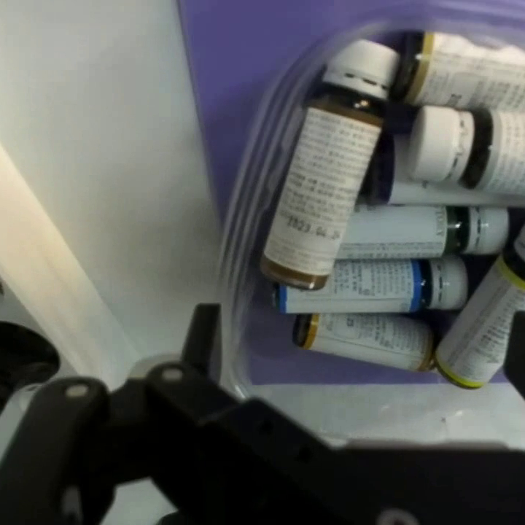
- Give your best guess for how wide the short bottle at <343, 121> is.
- I'd estimate 2.2 centimetres.
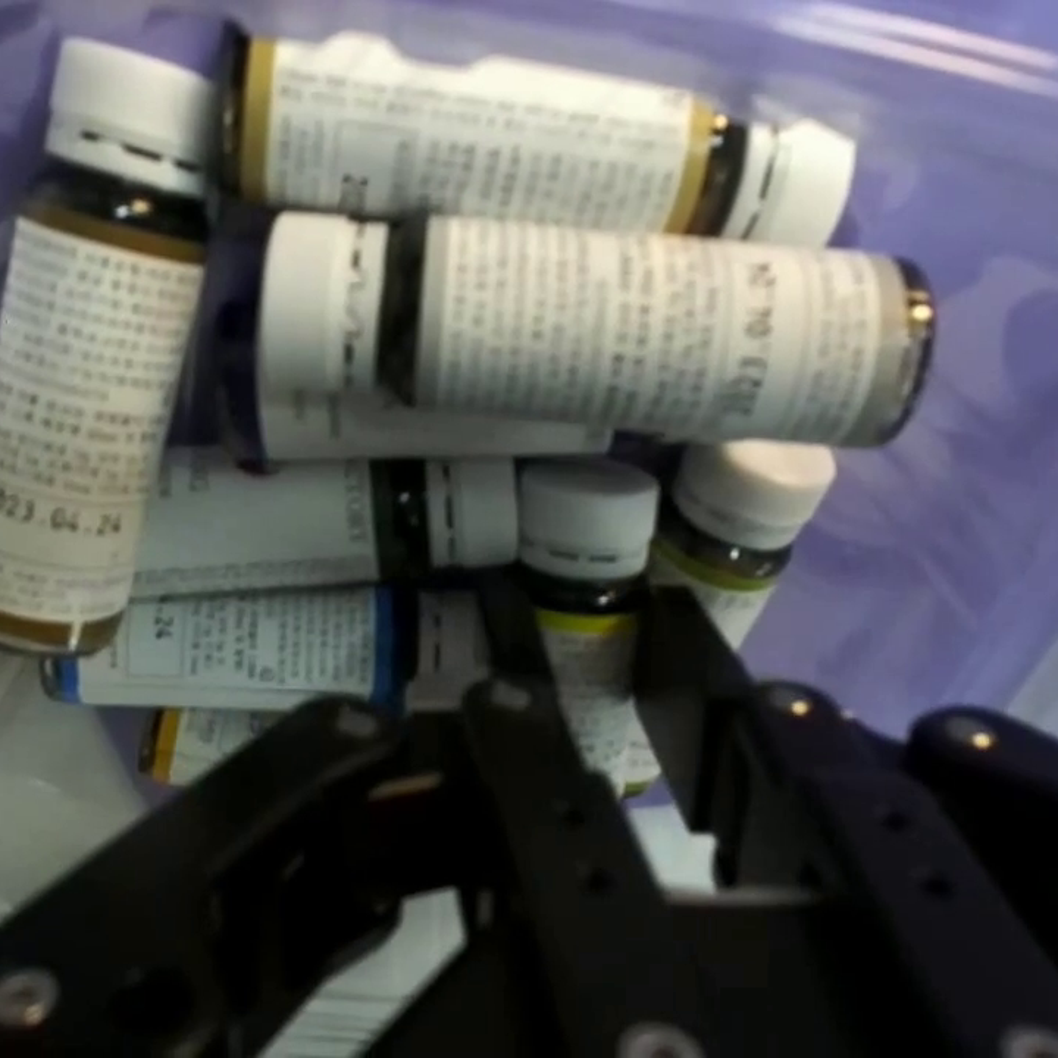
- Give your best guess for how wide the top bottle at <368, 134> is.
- I'd estimate 1.7 centimetres.
